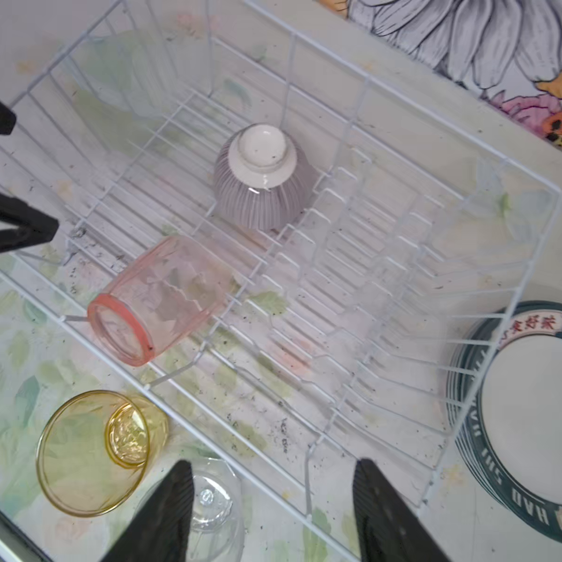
**Question:** If the image centre were the origin and the x-axis pointed left, would the pink tumbler's x value be positive or negative?
**Answer:** Positive

**Question:** Were the pink tumbler moved across to the gripper's other side, would it appear right of the gripper in the image?
**Answer:** Yes

